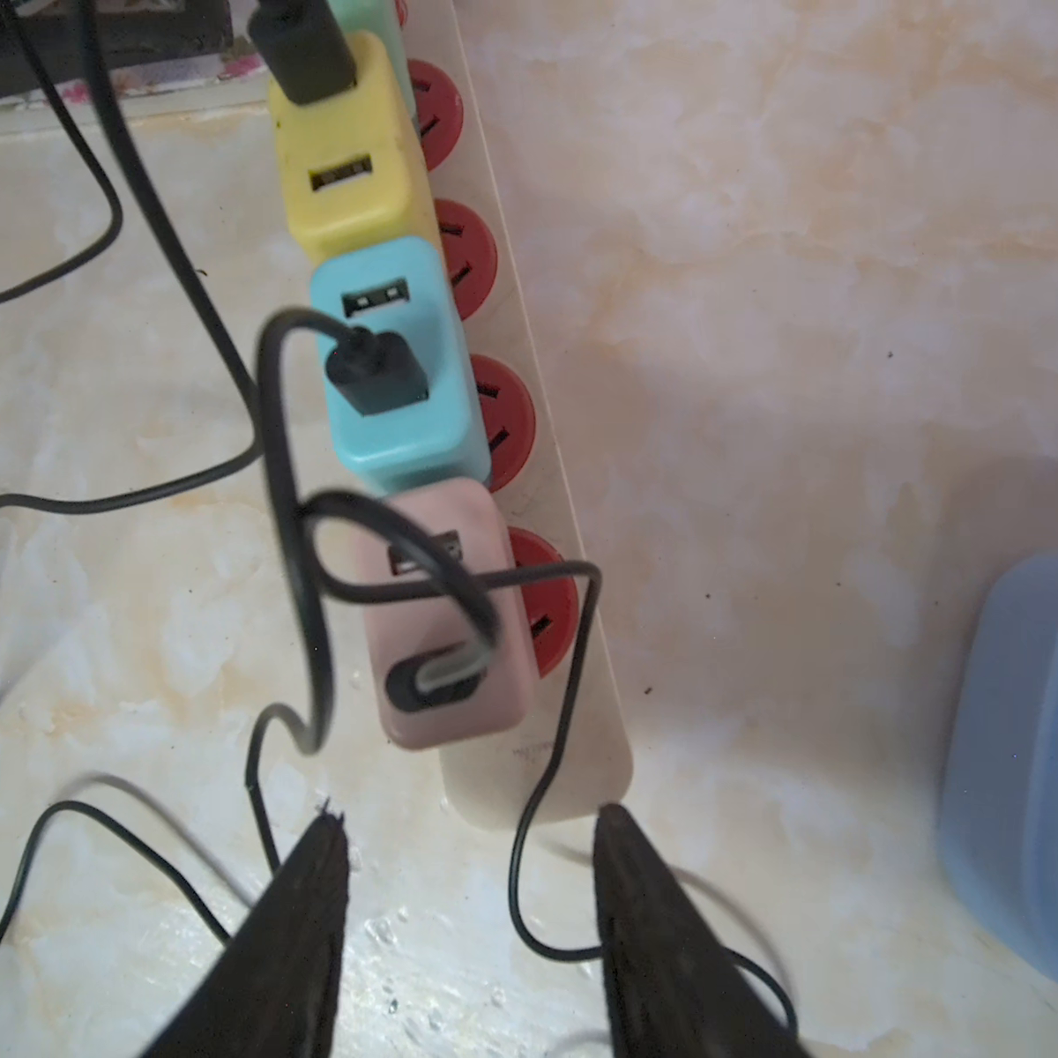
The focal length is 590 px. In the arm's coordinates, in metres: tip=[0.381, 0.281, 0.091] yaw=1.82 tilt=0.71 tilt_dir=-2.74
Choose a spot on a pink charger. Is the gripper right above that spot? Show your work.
Pink charger: pixel (452, 509)
Spot straight below the gripper: (499, 787)
Error right in the picture ≈ -0.003 m
Error up in the picture ≈ 0.051 m
Picture right, in the arm's axes = (cos(yaw), sin(yaw)) = (cos(1.82), sin(1.82)) = (-0.247, 0.969)
Picture up, in the arm's axes = (-sin(yaw), cos(yaw)) = (-0.969, -0.247)
Move = error right × picture right + error up × picture up = -0.003 × (-0.247, 0.969) + 0.051 × (-0.969, -0.247) = (-0.049, -0.016) m
New position = tip + move = (0.381, 0.281) + (-0.049, -0.016) = (0.332, 0.265) m
Length of the move = √((-0.049)² + (-0.016)²) = 0.052 m
Lined up (within 0.02 m)? 0.052 ≥ 0.02, so no
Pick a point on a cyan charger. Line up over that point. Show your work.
Cyan charger: pixel (412, 446)
Spot straight below the gripper: (499, 787)
Error right in the picture ≈ -0.010 m
Error up in the picture ≈ 0.061 m
Picture right, in the arm's axes = (cos(yaw), sin(yaw)) = (cos(1.82), sin(1.82)) = (-0.247, 0.969)
Picture up, in the arm's axes = (-sin(yaw), cos(yaw)) = (-0.969, -0.247)
Move = error right × picture right + error up × picture up = -0.010 × (-0.247, 0.969) + 0.061 × (-0.969, -0.247) = (-0.057, -0.025) m
New position = tip + move = (0.381, 0.281) + (-0.057, -0.025) = (0.324, 0.256) m
Length of the move = √((-0.057)² + (-0.025)²) = 0.062 m
Already lined up (within 0.02 m)? 0.062 ≥ 0.02, so no
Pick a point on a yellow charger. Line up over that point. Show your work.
Yellow charger: pixel (353, 167)
Spot straight below the gripper: (499, 787)
Error right in the picture ≈ -0.023 m
Error up in the picture ≈ 0.115 m
Picture right, in the arm's axes = (cos(yaw), sin(yaw)) = (cos(1.82), sin(1.82)) = (-0.247, 0.969)
Picture up, in the arm's axes = (-sin(yaw), cos(yaw)) = (-0.969, -0.247)
Move = error right × picture right + error up × picture up = -0.023 × (-0.247, 0.969) + 0.115 × (-0.969, -0.247) = (-0.106, -0.051) m
New position = tip + move = (0.381, 0.281) + (-0.106, -0.051) = (0.275, 0.230) m
Length of the move = √((-0.106)² + (-0.051)²) = 0.118 m
Already lined up (within 0.02 m)? 0.118 ≥ 0.02, so no
